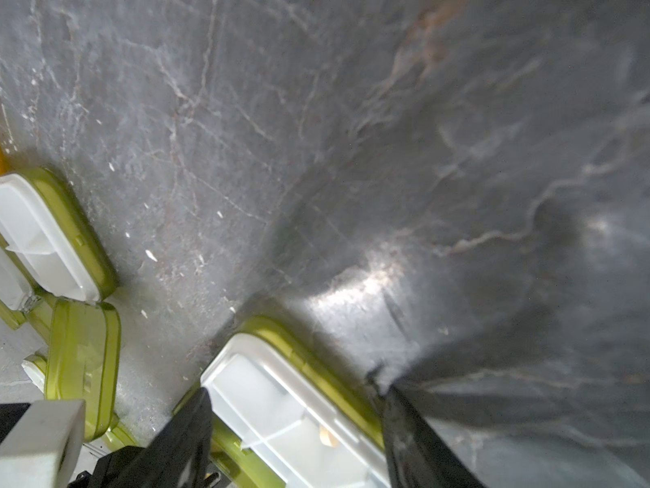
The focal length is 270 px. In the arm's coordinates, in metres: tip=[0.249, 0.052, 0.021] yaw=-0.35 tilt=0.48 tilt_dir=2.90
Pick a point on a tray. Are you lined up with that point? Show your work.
Tray: at (275, 406)
Where the gripper would land: (304, 396)
Error right in the image: about -0.014 m
Error up in the image: about -0.017 m
Image right, in the arm's axes = (cos(yaw), sin(yaw)) = (cos(-0.35), sin(-0.35)) = (0.939, -0.343)
Image up, in the arm's axes = (-sin(yaw), cos(yaw)) = (0.343, 0.939)
Move = error right * image right + error up * image up = -0.014 * (0.939, -0.343) + (-0.017) * (0.343, 0.939) = (-0.019, -0.011) m
New position = tip + move = (0.249, 0.052) + (-0.019, -0.011) = (0.230, 0.041) m
Distance to move = sqrt((-0.019)^2 + (-0.011)^2) = 0.022 m
Lined up (within 0.02 m)? 0.022 >= 0.02, so no
